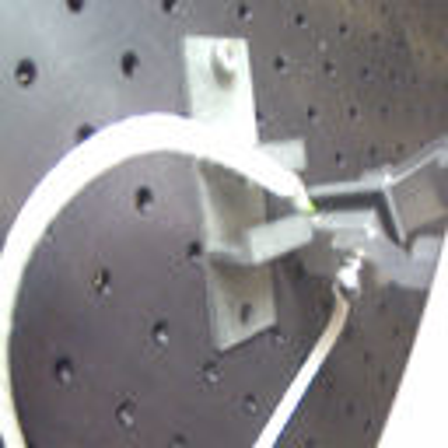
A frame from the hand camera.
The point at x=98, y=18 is 0 mm above the tabletop.
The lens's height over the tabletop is 109 mm.
